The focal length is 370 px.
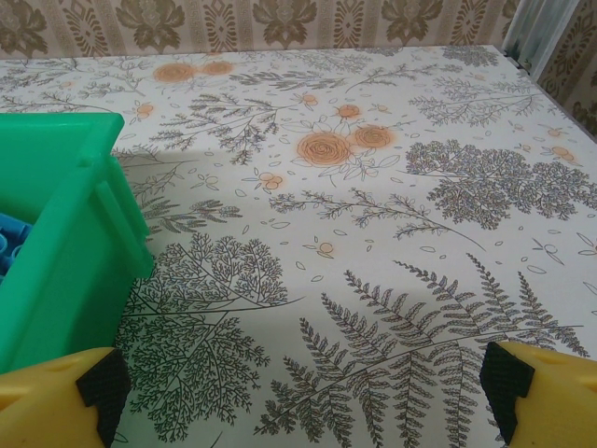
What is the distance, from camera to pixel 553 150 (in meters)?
0.275

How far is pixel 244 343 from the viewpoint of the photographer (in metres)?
0.173

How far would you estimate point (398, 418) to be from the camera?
152mm

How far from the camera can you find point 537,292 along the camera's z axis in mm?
193

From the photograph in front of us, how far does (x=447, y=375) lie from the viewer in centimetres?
16.4

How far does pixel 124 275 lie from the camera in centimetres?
17.8

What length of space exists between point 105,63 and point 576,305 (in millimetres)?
430

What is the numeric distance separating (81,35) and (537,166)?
441mm

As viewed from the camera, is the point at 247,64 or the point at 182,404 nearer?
the point at 182,404

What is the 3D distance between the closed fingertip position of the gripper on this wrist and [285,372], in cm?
7.8

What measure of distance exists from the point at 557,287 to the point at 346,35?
0.328 meters

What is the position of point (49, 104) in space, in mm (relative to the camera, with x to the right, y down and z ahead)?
(-216, -103, 309)

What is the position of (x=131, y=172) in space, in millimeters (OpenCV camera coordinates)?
(-118, -36, 252)

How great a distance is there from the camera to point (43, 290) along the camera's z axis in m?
0.109

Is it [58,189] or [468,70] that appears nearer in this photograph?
[58,189]

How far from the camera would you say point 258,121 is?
294 mm

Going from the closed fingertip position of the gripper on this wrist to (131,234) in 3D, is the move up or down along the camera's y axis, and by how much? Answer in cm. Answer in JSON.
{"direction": "up", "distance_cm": 3.1}

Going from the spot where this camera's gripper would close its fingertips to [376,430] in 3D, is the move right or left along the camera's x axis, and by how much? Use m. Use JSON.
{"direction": "right", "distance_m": 0.030}

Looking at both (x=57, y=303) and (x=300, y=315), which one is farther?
(x=300, y=315)

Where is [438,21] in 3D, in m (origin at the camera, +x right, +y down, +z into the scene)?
(0.151, -0.222, 0.397)

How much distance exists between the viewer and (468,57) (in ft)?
1.239

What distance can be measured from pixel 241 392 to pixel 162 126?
0.216m

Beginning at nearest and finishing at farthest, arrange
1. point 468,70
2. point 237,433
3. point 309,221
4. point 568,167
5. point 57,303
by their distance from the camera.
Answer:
point 57,303 → point 237,433 → point 309,221 → point 568,167 → point 468,70

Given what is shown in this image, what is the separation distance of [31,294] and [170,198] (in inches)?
5.41

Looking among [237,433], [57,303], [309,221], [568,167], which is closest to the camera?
[57,303]

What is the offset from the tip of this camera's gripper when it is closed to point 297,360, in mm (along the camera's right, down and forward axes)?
(-3, 28, 74)

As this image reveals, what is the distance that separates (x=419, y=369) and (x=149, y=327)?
13.0cm
